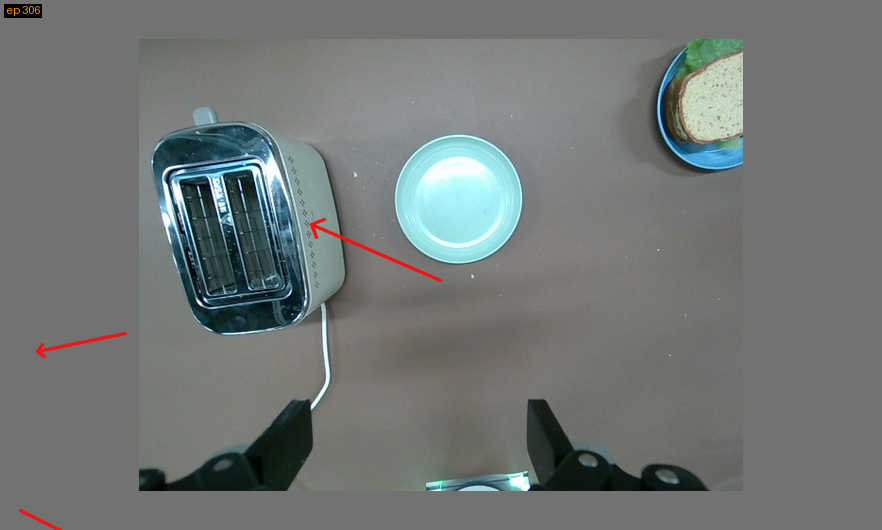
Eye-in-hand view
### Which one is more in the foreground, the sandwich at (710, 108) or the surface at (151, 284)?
the sandwich at (710, 108)

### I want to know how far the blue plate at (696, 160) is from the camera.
569 mm

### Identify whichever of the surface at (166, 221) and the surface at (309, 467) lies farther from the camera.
the surface at (309, 467)

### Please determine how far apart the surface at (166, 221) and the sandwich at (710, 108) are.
727 mm

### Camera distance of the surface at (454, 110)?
571 mm

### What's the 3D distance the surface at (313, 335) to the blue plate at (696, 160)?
692 mm

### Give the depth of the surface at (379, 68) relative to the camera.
559 mm

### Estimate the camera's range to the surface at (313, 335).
639 mm

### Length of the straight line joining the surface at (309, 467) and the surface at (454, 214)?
549 mm

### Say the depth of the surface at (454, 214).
594 mm

